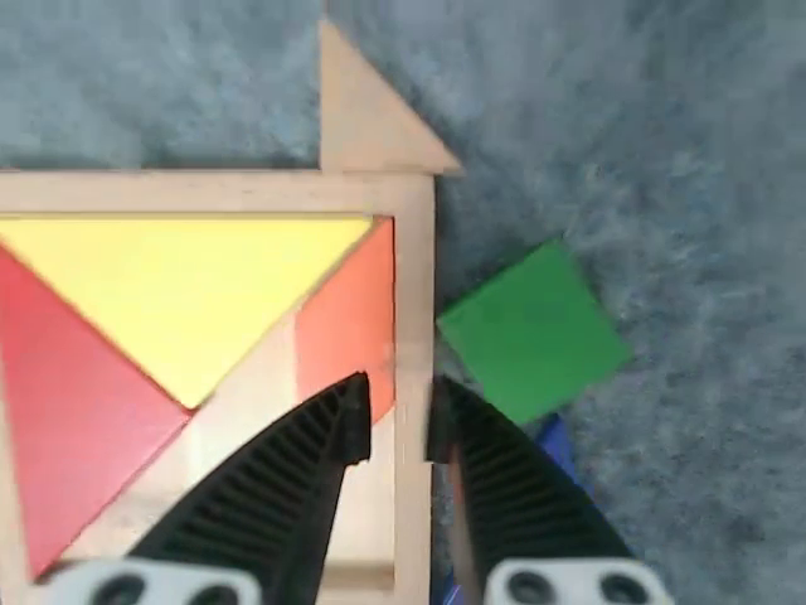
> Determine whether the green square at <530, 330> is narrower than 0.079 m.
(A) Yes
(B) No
(A) Yes
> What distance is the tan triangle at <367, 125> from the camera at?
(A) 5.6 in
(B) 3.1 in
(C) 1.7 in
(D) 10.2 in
(A) 5.6 in
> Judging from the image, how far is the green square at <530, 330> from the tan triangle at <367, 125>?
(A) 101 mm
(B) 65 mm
(B) 65 mm
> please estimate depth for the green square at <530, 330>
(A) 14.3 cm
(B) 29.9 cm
(A) 14.3 cm
